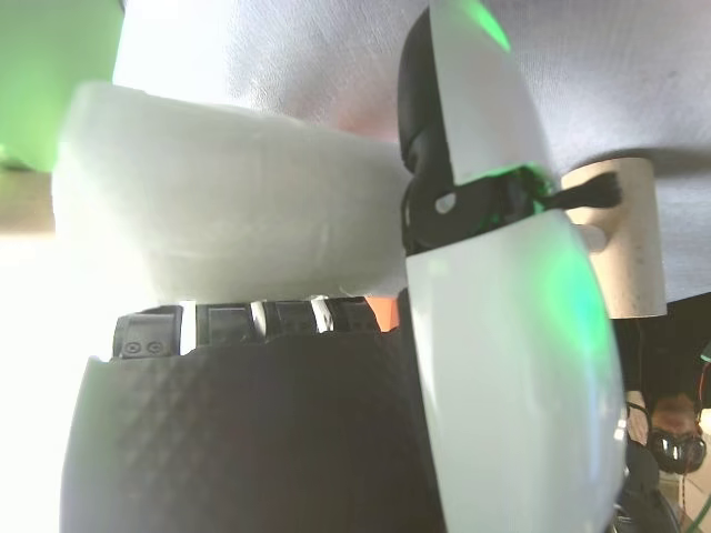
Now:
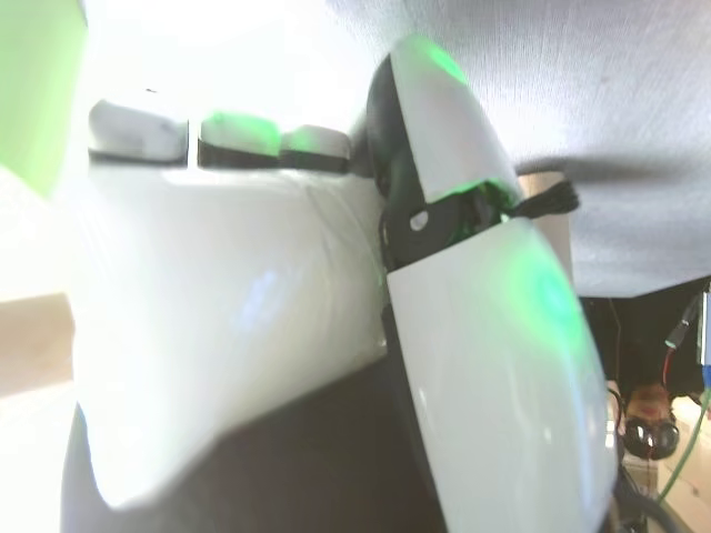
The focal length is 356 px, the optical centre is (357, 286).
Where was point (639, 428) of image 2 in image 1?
[664, 440]
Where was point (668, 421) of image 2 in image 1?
[694, 434]
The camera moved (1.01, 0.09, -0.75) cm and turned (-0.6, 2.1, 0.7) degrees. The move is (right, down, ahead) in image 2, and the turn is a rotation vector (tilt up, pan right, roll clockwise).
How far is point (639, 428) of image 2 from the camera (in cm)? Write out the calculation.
Match in image 1: (664, 440)
Lens distortion: too large to triangulate
Depth ≈ 95.8 cm
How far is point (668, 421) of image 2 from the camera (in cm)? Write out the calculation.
Match in image 1: (694, 434)
Lens distortion: too large to triangulate
Depth ≈ 93.5 cm
